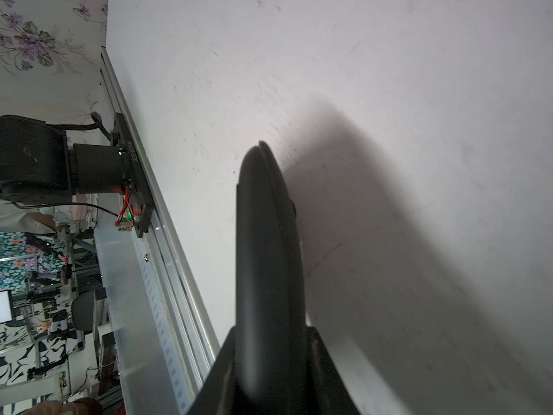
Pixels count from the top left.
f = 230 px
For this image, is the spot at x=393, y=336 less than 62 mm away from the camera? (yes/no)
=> No
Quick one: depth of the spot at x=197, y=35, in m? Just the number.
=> 0.175
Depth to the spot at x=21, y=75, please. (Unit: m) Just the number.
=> 0.445
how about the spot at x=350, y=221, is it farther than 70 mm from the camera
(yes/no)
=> Yes
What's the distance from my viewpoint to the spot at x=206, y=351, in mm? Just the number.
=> 204
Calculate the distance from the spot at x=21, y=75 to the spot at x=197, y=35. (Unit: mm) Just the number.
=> 541
